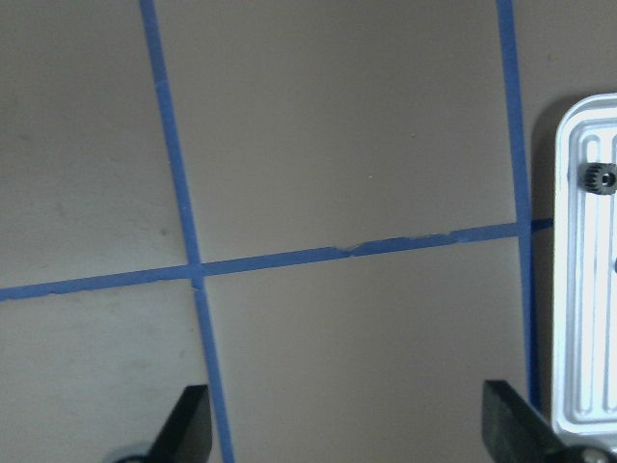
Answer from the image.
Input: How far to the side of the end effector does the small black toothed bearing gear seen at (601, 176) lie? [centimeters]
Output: right: 18.7
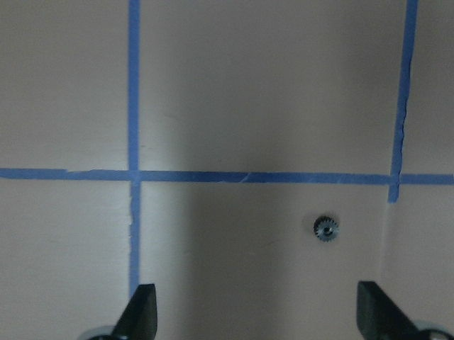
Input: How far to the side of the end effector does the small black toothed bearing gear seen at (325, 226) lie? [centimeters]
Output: right: 7.7
